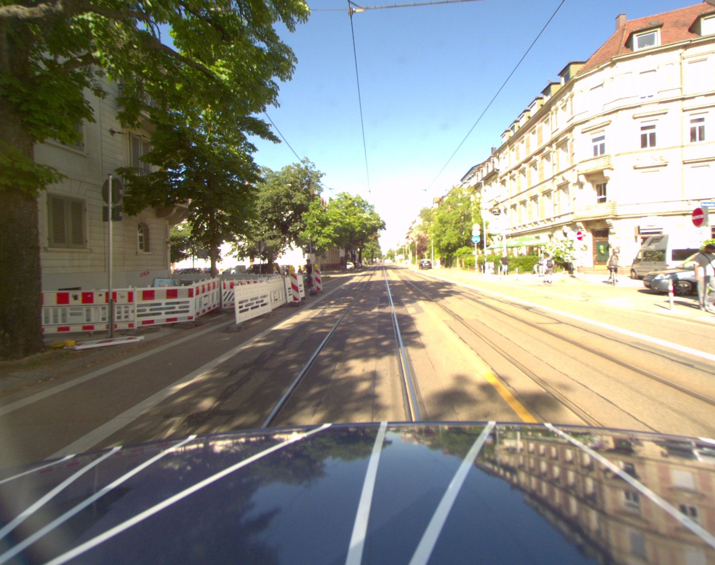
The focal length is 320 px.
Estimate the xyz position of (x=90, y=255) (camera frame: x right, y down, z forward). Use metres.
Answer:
(-9.18, -1.00, 11.95)

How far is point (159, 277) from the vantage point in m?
15.7

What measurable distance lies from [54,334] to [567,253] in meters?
28.0

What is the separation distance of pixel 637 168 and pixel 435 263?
41422mm

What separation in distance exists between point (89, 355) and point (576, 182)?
29.8 metres

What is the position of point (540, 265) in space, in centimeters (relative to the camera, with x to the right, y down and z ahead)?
(1349, -129, 2214)

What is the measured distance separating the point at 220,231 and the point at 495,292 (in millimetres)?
12610

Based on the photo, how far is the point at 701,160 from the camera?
61.6 ft

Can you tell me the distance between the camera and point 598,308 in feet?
33.4

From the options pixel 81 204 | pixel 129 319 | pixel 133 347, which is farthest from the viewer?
pixel 81 204

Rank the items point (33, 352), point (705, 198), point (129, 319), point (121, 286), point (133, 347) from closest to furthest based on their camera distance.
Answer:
point (33, 352) → point (133, 347) → point (129, 319) → point (121, 286) → point (705, 198)

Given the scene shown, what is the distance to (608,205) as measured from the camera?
21401mm

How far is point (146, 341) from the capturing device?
8.03m

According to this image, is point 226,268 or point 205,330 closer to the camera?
point 205,330

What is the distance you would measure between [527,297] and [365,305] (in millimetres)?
7316

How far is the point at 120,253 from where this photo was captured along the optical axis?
13157mm

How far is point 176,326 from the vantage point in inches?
348

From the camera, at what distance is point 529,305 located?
36.0ft

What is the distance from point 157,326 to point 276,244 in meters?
26.0

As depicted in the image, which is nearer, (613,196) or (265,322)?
(265,322)

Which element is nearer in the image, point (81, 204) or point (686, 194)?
point (81, 204)

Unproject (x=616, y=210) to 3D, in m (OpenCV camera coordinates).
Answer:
(18.51, -5.09, 20.80)

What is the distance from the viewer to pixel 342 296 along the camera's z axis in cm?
1540
